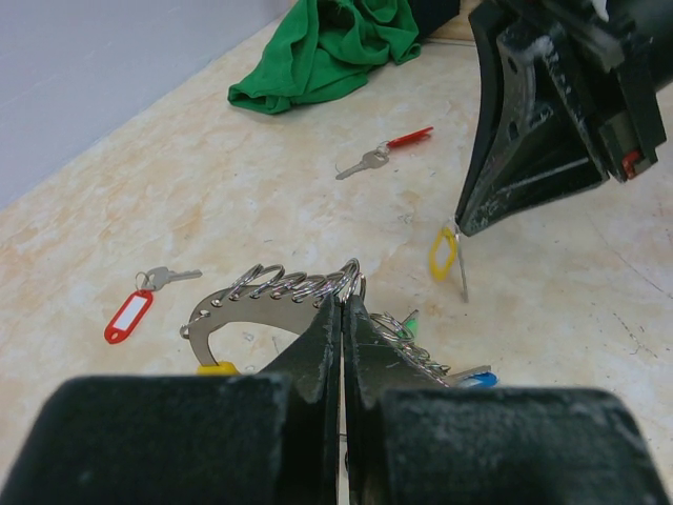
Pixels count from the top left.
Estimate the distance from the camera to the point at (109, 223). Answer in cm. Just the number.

41.4

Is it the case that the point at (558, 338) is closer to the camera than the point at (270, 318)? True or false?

false

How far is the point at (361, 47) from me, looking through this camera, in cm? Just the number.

43.8

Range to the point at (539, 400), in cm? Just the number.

3.4

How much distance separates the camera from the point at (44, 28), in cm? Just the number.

45.4

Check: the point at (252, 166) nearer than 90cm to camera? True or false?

true

